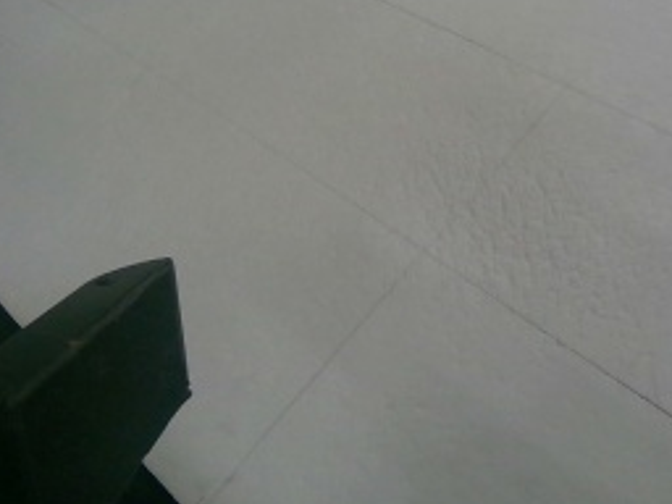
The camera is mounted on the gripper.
Which is farther from the spot the photo was taken from, the surface at (282,258) or the surface at (408,400)?
I think the surface at (282,258).
Which is farther from the spot the photo was taken from, the surface at (560,458) or the surface at (321,337)?
I think the surface at (321,337).
Which is farther from the spot the photo was taken from, the surface at (410,324) or the surface at (639,486)?
I think the surface at (410,324).
Estimate depth: the surface at (416,465).
Approximately 16.8 cm.
How far is the surface at (639,486) away from the surface at (416,465)?
I get 6.3 cm.
